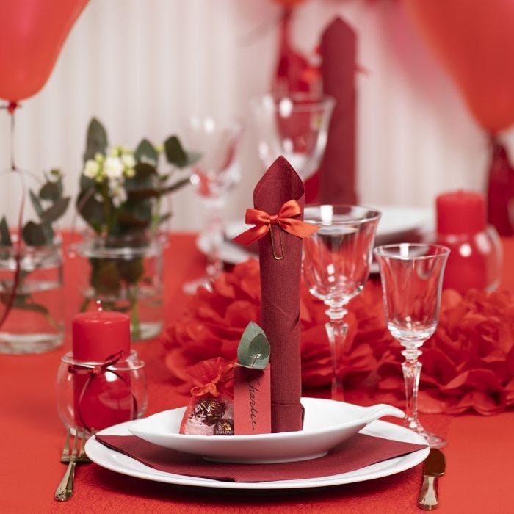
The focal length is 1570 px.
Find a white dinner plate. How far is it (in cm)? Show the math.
Position in the image: (335, 479)
Edge pixels: (95, 462), (424, 459)
Apparent span = √((424 - 95)² + (462 - 459)²) = 329 px
Physical span ≈ 25.5 cm
Depth = focal length × physical span / apparent span = 1570 × 25.5 / 329 = 121.7 cm
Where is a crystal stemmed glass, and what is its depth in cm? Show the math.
Position in the image: (413, 310)
Edge pixels: (410, 243), (430, 446)
Apparent span = √((430 - 410)² + (446 - 243)²) = 204 px
Physical span ≈ 16.8 cm
Depth = focal length × physical span / apparent span = 1570 × 16.8 / 204 = 129.3 cm
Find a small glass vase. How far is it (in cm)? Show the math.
Position in the image: (124, 280)
Edge pixels: (88, 233), (158, 332)
Apparent span = √((158 - 88)² + (332 - 233)²) = 121 px
Physical span ≈ 13.3 cm
Depth = focal length × physical span / apparent span = 1570 × 13.3 / 121 = 172.6 cm
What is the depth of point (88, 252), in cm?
171.7
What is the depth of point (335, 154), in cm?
218.3
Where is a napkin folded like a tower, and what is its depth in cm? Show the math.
Position in the image: (282, 296)
Edge pixels: (277, 159), (286, 430)
Apparent span = √((286 - 277)² + (430 - 159)²) = 271 px
Physical span ≈ 21.9 cm
Depth = focal length × physical span / apparent span = 1570 × 21.9 / 271 = 126.9 cm
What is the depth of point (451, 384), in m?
1.411
